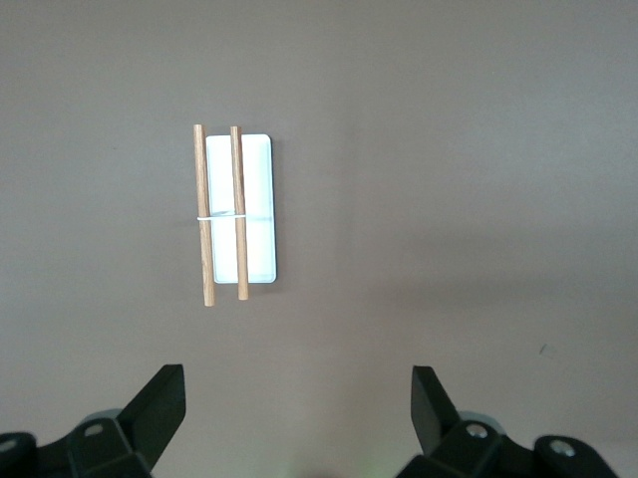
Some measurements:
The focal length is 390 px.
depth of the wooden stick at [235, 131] 51.4 cm
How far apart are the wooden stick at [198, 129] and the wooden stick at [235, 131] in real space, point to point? 4.9 cm
